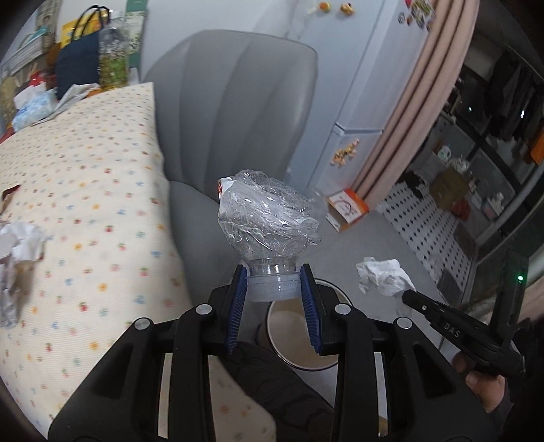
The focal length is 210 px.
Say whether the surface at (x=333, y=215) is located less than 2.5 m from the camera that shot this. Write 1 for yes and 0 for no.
1
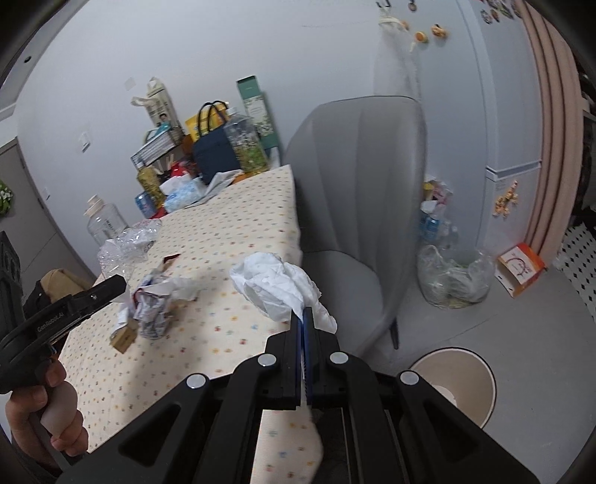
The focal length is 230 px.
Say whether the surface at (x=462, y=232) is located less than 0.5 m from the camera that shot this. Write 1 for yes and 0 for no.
0
